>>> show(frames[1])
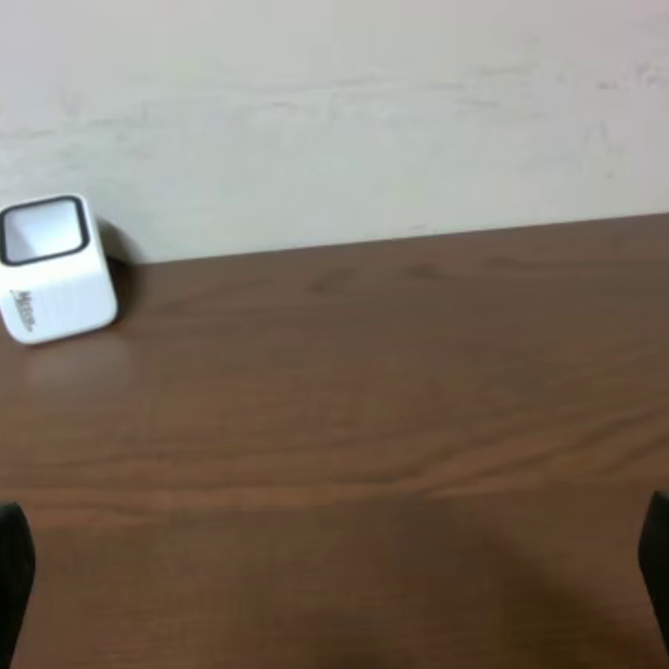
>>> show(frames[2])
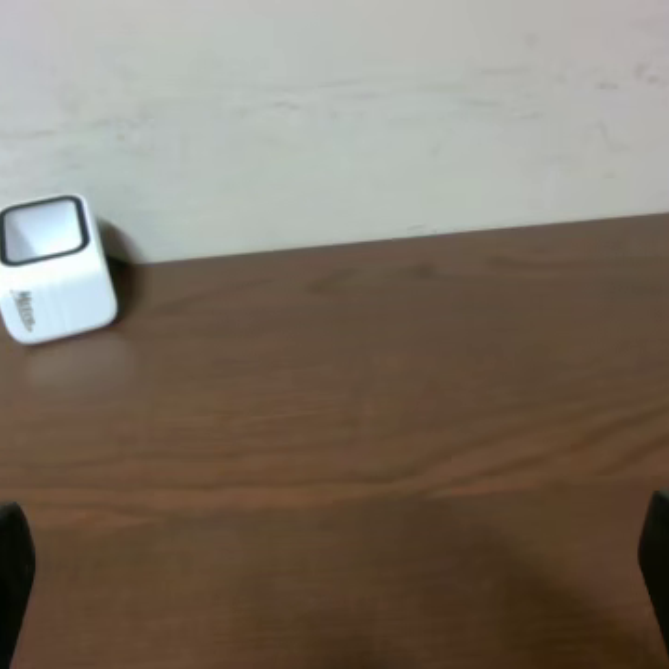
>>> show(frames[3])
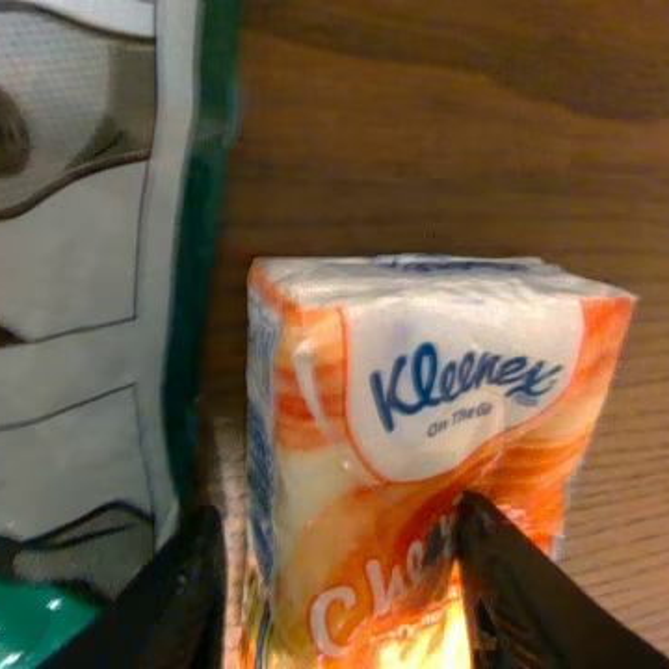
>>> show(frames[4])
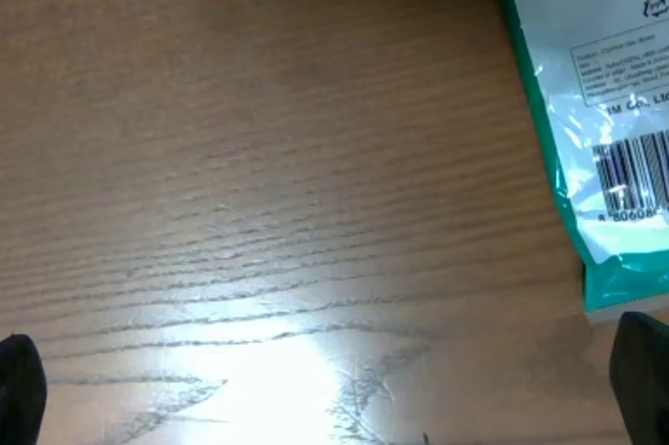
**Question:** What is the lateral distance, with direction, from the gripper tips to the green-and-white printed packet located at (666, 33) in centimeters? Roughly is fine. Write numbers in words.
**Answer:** Right: twelve centimetres.

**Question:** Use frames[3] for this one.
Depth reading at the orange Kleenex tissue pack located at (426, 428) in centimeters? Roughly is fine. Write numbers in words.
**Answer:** Eight centimetres.

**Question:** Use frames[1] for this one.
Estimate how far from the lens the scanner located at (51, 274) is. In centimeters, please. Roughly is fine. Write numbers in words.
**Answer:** Forty-seven centimetres.

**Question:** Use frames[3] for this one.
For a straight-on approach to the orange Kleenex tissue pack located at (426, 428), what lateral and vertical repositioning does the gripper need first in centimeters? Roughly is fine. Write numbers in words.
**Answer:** Right: one centimetre and up: three centimetres.

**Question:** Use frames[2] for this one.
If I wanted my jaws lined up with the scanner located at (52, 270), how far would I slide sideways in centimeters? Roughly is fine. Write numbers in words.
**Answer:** Left: twenty-two centimetres.

